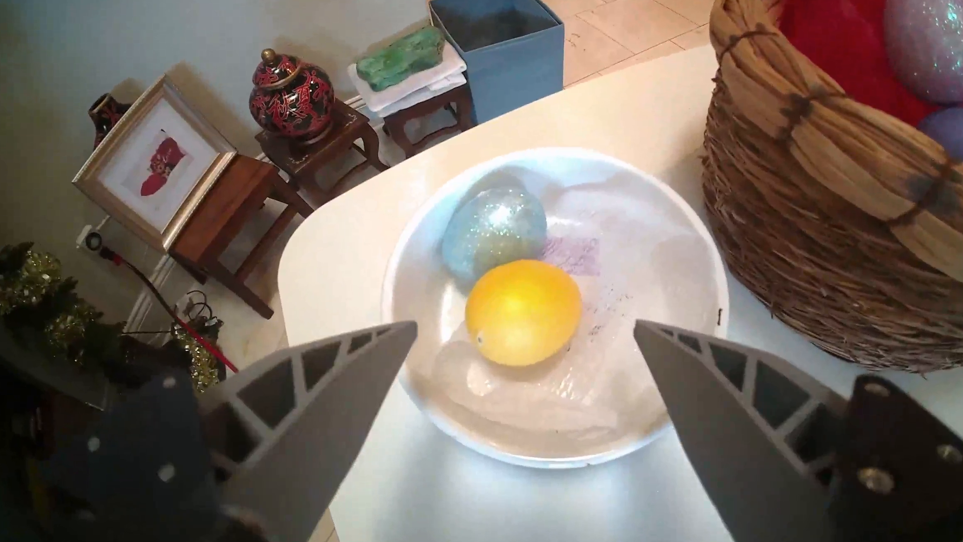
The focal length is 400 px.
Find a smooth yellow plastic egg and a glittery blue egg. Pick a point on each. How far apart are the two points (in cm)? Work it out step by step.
Smooth yellow plastic egg: at (521, 311), depth ~ 15.3 cm
Glittery blue egg: at (493, 228), depth ~ 18.0 cm
Difference in the image plane ~ 3.3 cm
Depth difference = 18.0 - 15.3 = 2.7 cm
Total distance = sqrt(difference in the image plane**2 + depth difference**2) = sqrt(3.3**2 + 2.7**2) = 4.3 cm
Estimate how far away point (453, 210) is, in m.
0.190
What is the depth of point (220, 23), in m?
0.905
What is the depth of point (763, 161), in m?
0.147
